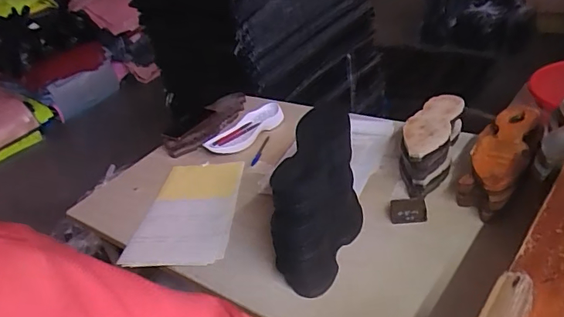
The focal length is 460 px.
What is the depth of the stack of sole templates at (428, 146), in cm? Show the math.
Opposite edges: (441, 94), (413, 198)
True size: about 23.6 cm
Apparent size = sqrt((441 - 413)^2 + (198 - 94)^2) = 108 px
Depth = focal length * true size / apparent size = 460 * 23.6 / 108 = 100.5 cm
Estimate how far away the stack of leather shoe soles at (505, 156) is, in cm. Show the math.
Opposite edges: (529, 106), (470, 206)
True size: about 23.5 cm
Apparent size = sqrt((529 - 470)^2 + (206 - 106)^2) = 116 px
Depth = focal length * true size / apparent size = 460 * 23.5 / 116 = 93.2 cm
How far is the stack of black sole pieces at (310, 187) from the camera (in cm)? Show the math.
Opposite edges: (302, 117), (326, 291)
True size: about 31.9 cm
Apparent size = sqrt((326 - 302)^2 + (291 - 117)^2) = 176 px
Depth = focal length * true size / apparent size = 460 * 31.9 / 176 = 83.4 cm
